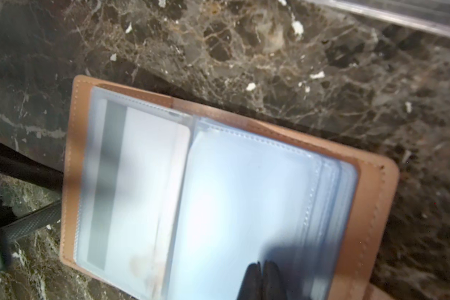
If the image is cropped to the columns between its left edge and the pale blue card seen at (246, 194)'s center, is the pale credit card seen at (144, 181)'s center inside the crop?
(A) no
(B) yes
(B) yes
Pulling the pale credit card seen at (144, 181) to centre it in the picture: is the leading edge its left or right side?
(A) left
(B) right
(B) right
